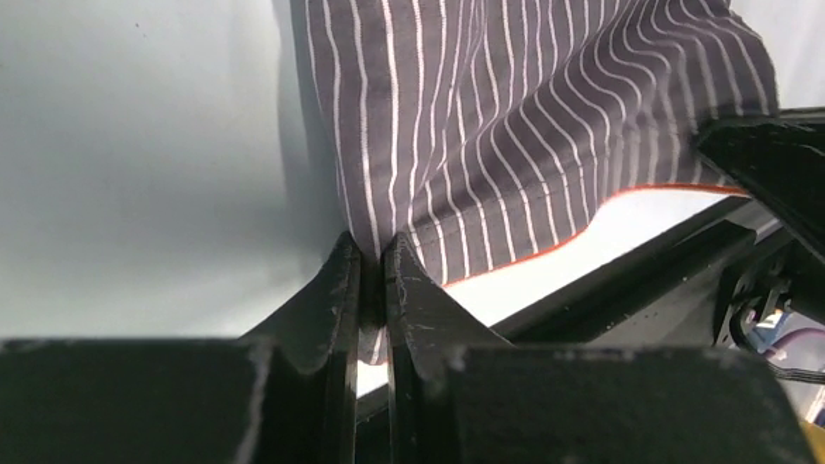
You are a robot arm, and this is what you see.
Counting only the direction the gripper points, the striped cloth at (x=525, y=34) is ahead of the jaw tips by 46 mm.
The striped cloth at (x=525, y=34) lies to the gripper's right.
